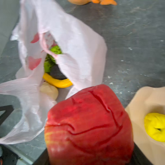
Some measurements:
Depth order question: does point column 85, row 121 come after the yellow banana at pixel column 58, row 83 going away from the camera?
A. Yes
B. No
B. No
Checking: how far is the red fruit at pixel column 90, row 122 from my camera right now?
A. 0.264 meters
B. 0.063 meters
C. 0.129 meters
B. 0.063 meters
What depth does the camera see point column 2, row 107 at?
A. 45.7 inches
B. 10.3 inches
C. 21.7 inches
B. 10.3 inches
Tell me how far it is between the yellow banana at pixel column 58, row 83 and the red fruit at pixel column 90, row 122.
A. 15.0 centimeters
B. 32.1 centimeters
B. 32.1 centimeters
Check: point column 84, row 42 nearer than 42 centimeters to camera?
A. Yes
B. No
A. Yes
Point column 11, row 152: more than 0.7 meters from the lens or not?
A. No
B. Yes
A. No
